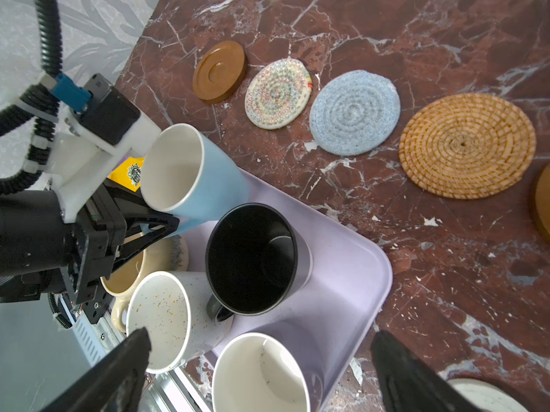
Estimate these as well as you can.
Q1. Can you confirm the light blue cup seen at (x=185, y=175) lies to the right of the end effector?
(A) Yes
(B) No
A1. B

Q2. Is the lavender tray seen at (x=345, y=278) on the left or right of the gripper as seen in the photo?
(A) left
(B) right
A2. B

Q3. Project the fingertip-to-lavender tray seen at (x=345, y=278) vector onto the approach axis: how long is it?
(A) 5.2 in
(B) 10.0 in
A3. A

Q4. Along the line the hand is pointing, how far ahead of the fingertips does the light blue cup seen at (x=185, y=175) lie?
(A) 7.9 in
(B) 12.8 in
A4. A

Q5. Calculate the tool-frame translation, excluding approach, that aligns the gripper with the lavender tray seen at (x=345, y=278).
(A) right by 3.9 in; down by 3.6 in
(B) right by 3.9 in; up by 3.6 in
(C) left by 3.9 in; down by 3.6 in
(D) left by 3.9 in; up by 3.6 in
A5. A

